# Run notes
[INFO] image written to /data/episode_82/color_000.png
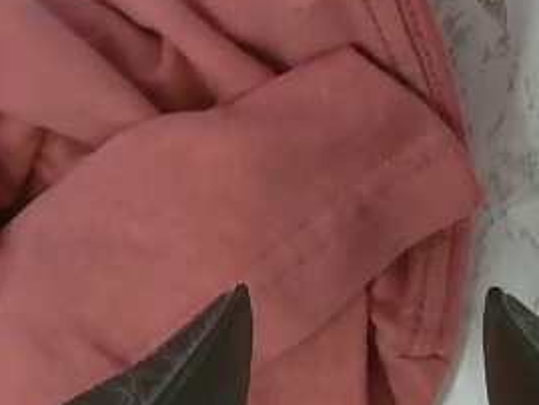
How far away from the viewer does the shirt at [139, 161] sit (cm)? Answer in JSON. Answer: {"estimate_cm": 18.2}
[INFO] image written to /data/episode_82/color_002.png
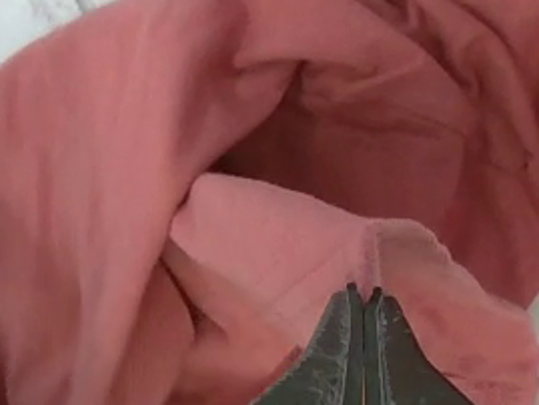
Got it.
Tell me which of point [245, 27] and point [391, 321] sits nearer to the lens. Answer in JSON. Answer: {"estimate": "point [391, 321]"}
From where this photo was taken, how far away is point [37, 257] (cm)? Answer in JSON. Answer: {"estimate_cm": 34.6}
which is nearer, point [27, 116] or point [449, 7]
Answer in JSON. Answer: {"estimate": "point [449, 7]"}
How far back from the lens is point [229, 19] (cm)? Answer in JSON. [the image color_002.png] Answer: {"estimate_cm": 29.6}
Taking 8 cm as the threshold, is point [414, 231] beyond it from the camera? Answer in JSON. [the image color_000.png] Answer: {"estimate": true}
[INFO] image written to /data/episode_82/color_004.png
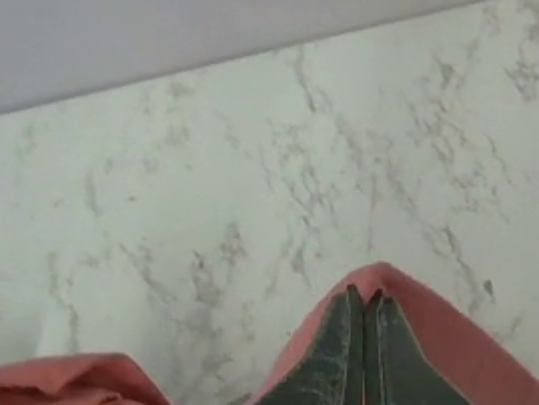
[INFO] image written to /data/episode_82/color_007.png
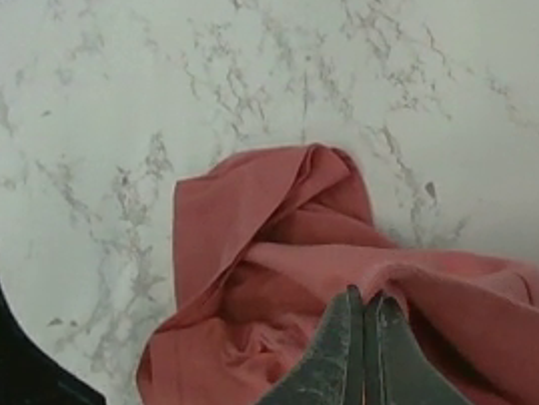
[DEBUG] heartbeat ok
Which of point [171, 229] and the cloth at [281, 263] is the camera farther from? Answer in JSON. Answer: {"estimate": "point [171, 229]"}
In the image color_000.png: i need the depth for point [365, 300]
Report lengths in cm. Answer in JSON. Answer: {"estimate_cm": 18.2}
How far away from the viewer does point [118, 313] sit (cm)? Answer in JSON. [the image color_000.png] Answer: {"estimate_cm": 19.0}
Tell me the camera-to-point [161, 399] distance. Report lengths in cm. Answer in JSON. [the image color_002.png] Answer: {"estimate_cm": 33.4}
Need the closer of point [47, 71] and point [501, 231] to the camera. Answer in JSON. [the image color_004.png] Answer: {"estimate": "point [501, 231]"}
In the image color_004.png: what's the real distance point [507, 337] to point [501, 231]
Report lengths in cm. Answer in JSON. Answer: {"estimate_cm": 9.5}
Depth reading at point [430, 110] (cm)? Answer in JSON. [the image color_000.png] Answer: {"estimate_cm": 16.4}
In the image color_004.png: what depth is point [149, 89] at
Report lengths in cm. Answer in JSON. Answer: {"estimate_cm": 97.8}
